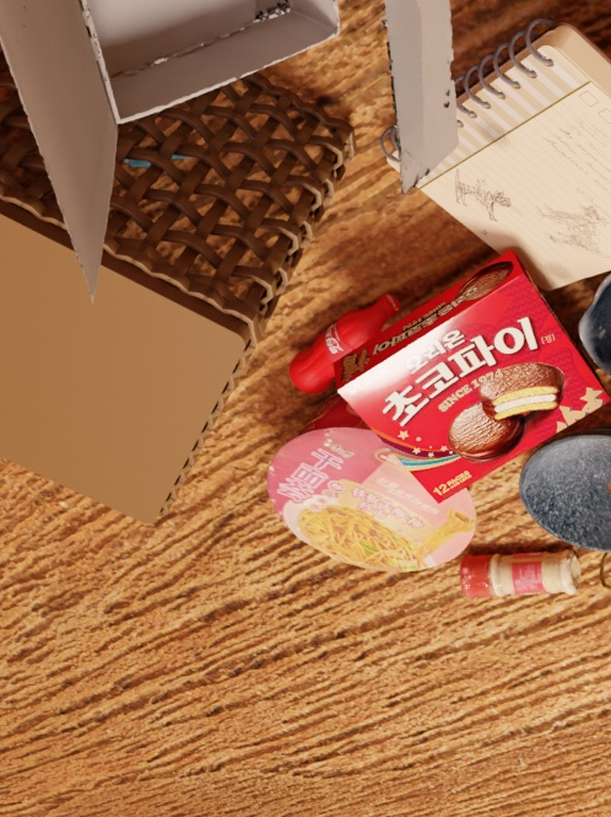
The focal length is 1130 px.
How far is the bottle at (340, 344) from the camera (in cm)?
89.0
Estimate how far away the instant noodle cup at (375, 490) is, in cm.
95.7
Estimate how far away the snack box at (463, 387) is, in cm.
81.6
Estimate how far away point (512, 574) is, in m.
1.021
